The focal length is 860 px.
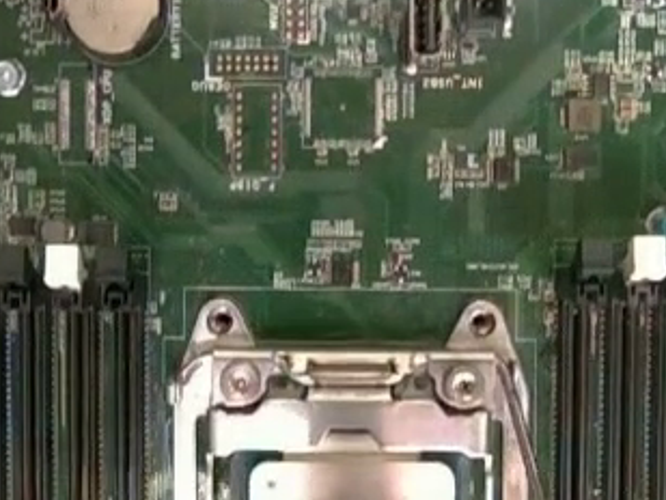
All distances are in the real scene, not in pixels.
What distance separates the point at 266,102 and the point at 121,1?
36mm

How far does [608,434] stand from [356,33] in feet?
0.329

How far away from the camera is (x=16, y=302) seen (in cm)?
17.3

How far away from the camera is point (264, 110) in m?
0.182

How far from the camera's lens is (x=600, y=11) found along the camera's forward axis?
0.183m

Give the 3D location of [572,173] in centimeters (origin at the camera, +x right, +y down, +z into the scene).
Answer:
(5.1, -1.6, 18.3)

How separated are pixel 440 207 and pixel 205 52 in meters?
0.060

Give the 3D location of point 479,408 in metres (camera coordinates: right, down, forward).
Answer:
(0.030, 0.033, 0.179)

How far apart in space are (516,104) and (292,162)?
0.049m

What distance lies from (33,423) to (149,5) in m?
0.092

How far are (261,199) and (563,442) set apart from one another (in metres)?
0.082

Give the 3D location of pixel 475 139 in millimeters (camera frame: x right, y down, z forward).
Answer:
(30, -24, 183)

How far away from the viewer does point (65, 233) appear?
0.593 ft

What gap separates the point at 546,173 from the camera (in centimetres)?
18.4

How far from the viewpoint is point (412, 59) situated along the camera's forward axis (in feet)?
0.581

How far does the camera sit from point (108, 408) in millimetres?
182

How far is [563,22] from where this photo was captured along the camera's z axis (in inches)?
7.20

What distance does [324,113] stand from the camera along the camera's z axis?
0.599 ft
